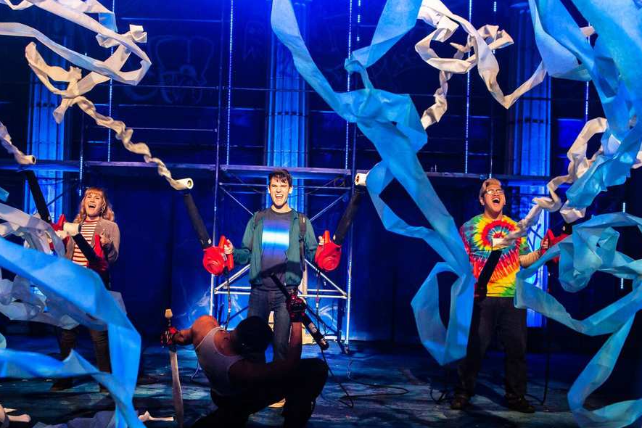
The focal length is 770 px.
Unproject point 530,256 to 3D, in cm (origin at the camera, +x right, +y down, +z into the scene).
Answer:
(138, 28, 518)

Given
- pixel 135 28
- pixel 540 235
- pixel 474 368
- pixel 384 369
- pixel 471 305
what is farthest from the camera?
pixel 540 235

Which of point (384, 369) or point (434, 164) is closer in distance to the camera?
point (384, 369)

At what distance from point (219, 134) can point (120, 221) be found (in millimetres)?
2186

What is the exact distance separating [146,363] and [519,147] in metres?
5.14

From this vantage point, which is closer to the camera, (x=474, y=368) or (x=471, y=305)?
(x=471, y=305)

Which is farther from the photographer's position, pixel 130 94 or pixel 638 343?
pixel 130 94

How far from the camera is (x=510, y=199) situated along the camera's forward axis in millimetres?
8993

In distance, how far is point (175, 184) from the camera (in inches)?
129

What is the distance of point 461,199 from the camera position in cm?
967

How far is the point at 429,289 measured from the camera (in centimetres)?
162

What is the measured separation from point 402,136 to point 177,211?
8169 millimetres

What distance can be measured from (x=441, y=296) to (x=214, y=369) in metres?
6.11

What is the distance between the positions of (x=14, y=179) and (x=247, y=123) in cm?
288

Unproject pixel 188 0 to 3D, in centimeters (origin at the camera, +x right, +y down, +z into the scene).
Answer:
(-162, -260, 953)

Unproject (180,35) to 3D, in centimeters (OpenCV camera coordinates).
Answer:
(-174, -219, 959)

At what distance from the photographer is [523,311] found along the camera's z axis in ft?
17.4

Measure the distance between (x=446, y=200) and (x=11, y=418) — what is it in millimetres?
6486

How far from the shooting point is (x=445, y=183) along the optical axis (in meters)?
9.42

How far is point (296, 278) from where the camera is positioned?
5.15m

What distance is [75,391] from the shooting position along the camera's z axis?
5348mm

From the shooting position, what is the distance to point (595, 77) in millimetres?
1404

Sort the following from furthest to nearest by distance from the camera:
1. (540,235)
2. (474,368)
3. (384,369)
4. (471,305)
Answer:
(540,235) > (384,369) > (474,368) > (471,305)
